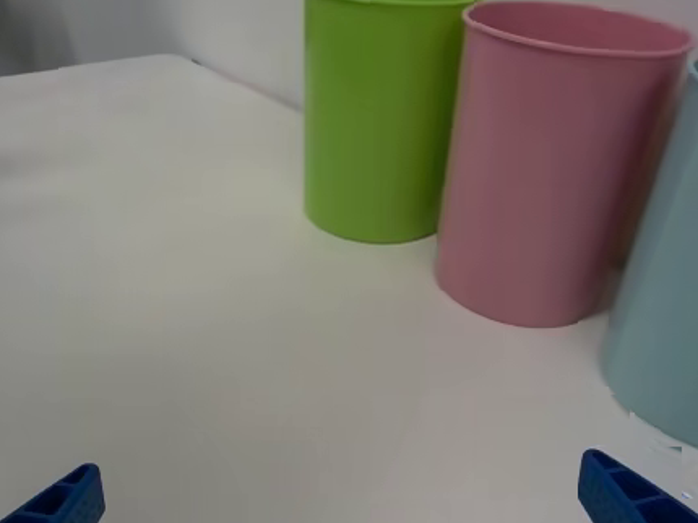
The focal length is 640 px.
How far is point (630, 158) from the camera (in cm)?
45.0
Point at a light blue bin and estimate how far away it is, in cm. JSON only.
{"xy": [692, 293], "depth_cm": 38.6}
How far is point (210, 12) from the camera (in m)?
0.98
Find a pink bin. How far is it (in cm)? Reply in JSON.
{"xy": [554, 171], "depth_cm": 45.0}
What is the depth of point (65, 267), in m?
0.56
